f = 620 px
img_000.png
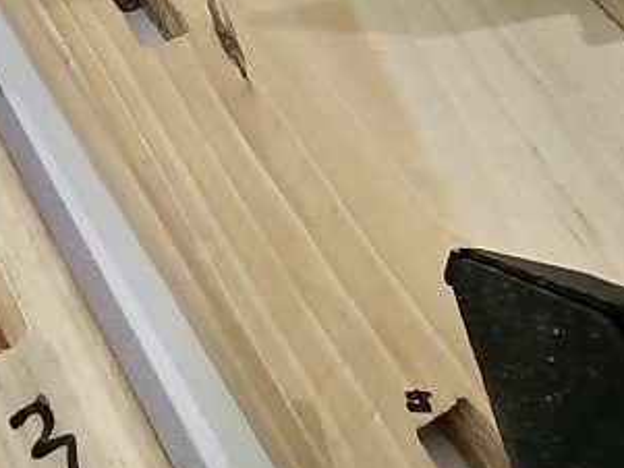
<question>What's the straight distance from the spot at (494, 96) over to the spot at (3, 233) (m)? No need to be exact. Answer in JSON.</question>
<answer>{"result_m": 0.12}</answer>
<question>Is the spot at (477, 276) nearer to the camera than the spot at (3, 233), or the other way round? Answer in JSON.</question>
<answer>{"result": "spot at (477, 276)"}</answer>
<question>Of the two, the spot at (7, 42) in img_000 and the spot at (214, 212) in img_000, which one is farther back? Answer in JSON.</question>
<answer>{"result": "spot at (7, 42) in img_000"}</answer>
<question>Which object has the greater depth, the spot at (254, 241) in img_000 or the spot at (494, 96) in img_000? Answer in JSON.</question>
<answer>{"result": "spot at (494, 96) in img_000"}</answer>
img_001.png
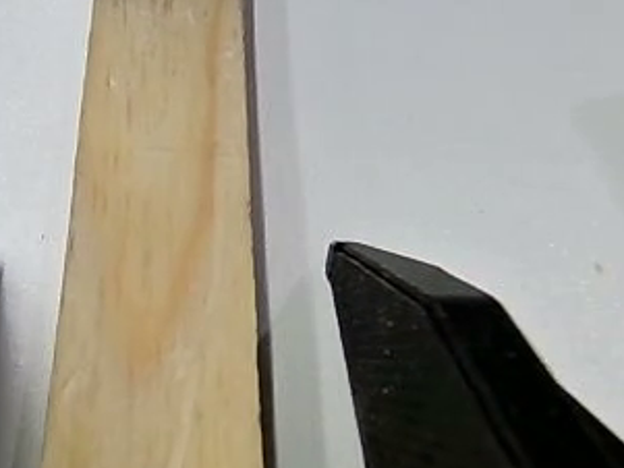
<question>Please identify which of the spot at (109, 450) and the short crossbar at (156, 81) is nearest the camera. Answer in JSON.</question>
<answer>{"result": "spot at (109, 450)"}</answer>
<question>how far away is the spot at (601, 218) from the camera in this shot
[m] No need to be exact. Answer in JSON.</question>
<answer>{"result_m": 0.12}</answer>
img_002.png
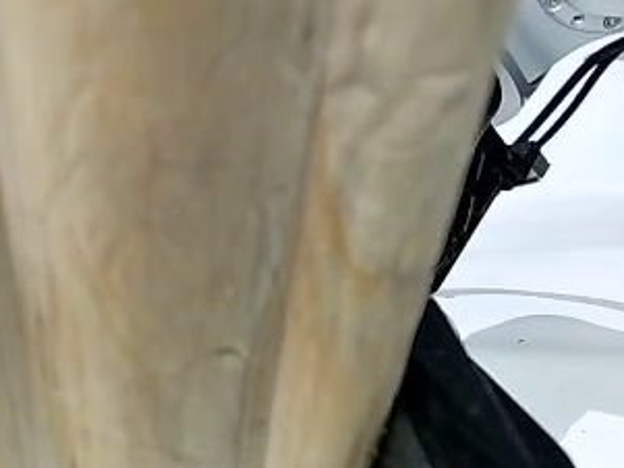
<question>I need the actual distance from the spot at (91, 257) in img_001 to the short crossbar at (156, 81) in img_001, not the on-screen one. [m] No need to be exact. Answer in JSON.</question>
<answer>{"result_m": 0.03}</answer>
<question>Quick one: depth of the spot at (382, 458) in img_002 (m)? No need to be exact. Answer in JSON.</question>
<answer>{"result_m": 0.07}</answer>
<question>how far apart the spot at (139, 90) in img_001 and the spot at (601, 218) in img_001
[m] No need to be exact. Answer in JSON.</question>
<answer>{"result_m": 0.08}</answer>
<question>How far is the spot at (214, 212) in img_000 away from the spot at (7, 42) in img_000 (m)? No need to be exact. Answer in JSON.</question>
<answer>{"result_m": 0.09}</answer>
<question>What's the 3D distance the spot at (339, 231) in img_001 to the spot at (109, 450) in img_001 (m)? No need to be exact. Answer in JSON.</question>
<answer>{"result_m": 0.06}</answer>
